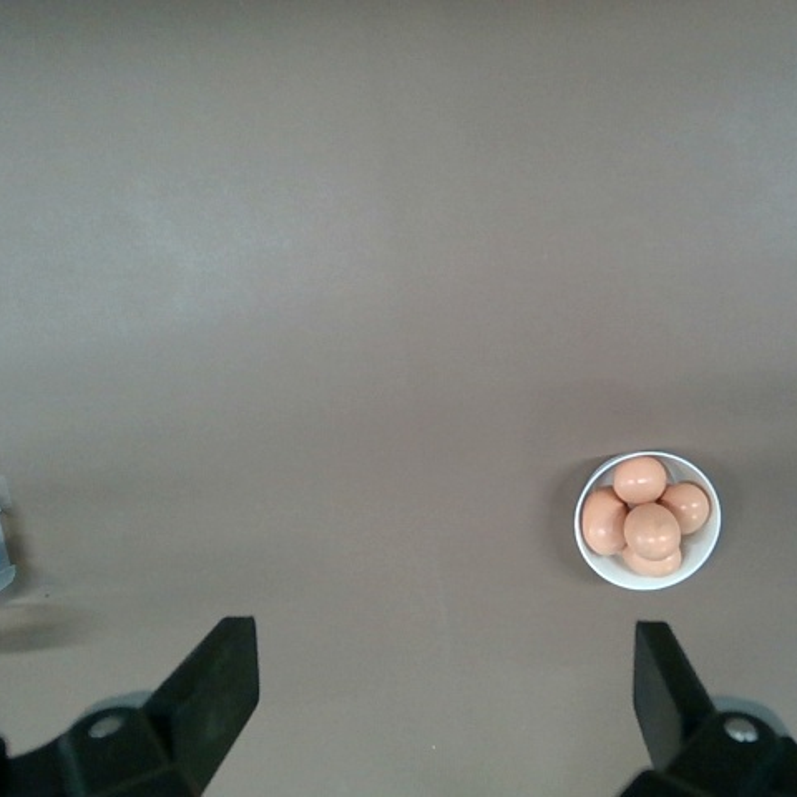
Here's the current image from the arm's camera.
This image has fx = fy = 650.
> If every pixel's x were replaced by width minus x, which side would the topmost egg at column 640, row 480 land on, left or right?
left
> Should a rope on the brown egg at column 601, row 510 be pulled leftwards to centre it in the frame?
yes
